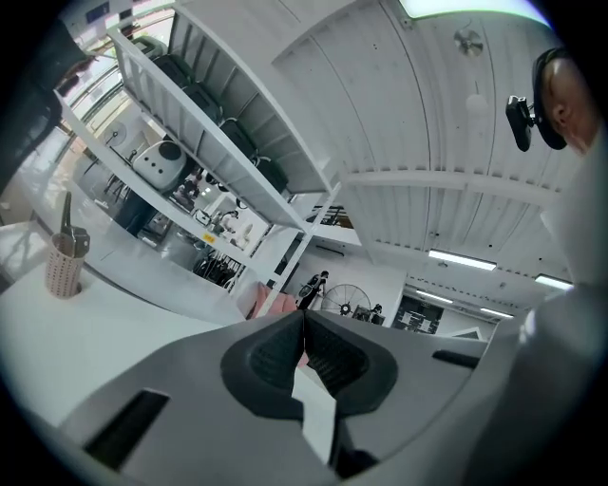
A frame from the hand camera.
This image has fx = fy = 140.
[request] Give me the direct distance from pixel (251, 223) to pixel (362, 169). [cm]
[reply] Close to 398.7 centimetres.
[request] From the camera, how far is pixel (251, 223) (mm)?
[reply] 4859 millimetres or so.
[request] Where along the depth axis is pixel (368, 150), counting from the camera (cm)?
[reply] Around 175.6 centimetres.
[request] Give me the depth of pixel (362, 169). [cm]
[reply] 210.2 centimetres from the camera.
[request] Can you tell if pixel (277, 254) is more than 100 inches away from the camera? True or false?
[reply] false
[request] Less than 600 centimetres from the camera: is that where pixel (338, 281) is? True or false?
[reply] true
